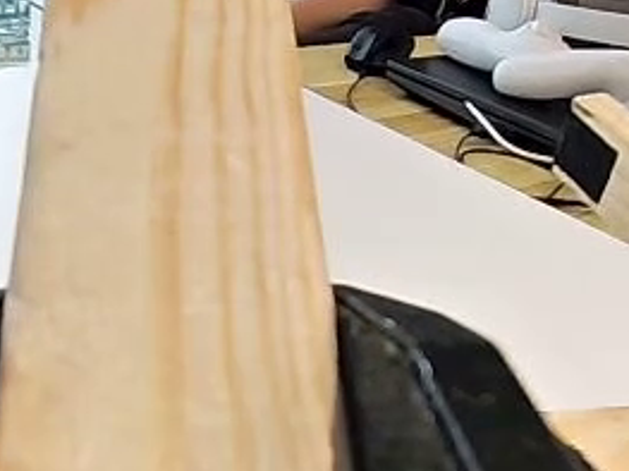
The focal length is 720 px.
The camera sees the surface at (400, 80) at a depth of 72.0 cm.
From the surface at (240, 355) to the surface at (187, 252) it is 1.5 cm.
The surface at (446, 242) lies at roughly 46.1 cm from the camera.
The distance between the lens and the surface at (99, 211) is 9.0 cm.
